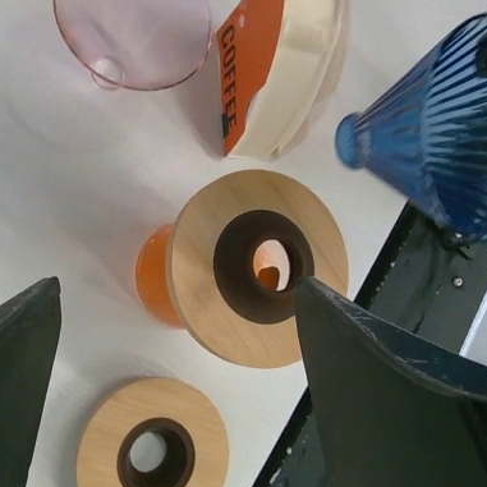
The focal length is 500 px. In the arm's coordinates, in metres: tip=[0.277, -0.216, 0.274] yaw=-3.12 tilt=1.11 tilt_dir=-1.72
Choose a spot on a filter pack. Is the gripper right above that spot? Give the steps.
Filter pack: pixel (280, 53)
Going straight down, the gripper lands at: (71, 315)
Error right in the image: about 0.136 m
Error up in the image: about 0.193 m
Image right, in the arm's axes = (cos(yaw), sin(yaw)) = (cos(-3.12), sin(-3.12)) = (-1.000, -0.022)
Image up, in the arm's axes = (-sin(yaw), cos(yaw)) = (0.022, -1.000)
Move = error right * image right + error up * image up = 0.136 * (-1.000, -0.022) + 0.193 * (0.022, -1.000) = (-0.132, -0.196) m
Goal = tip + move = (0.277, -0.216) + (-0.132, -0.196) = (0.145, -0.412) m
Distance to move = sqrt((-0.132)^2 + (-0.196)^2) = 0.236 m
Lined up (within 0.02 m)? 0.236 >= 0.02, so no
